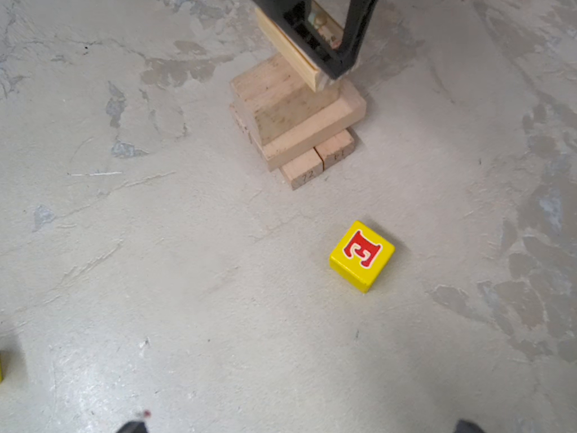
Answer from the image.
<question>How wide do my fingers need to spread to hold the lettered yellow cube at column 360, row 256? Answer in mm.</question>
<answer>about 28 mm</answer>
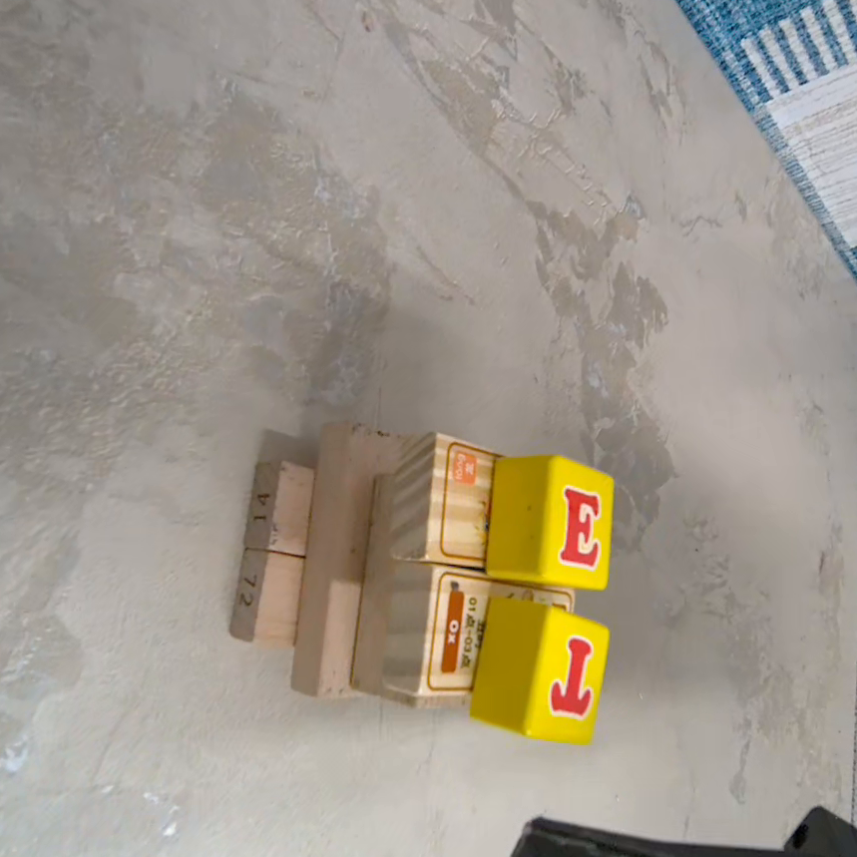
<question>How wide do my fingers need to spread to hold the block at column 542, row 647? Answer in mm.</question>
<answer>about 33 mm</answer>
